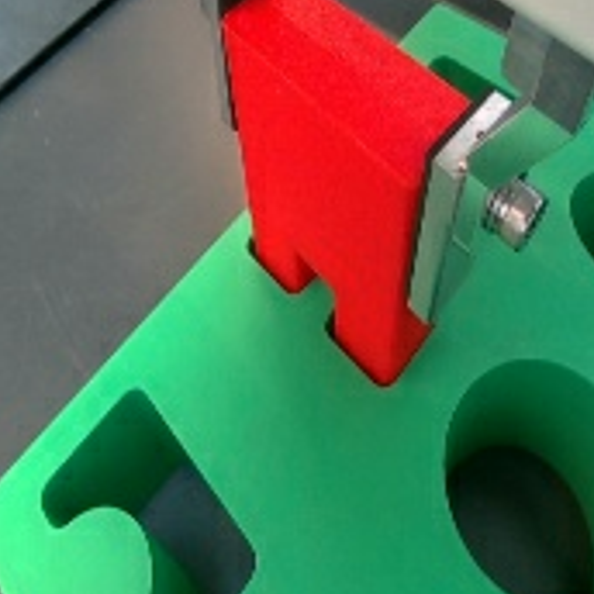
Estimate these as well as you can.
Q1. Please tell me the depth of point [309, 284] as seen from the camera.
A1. around 177 mm

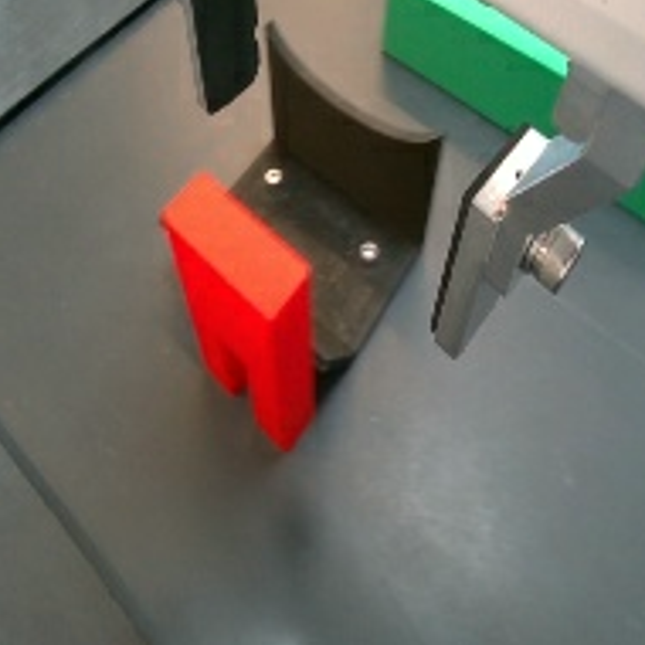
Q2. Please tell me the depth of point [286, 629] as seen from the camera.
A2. around 247 mm

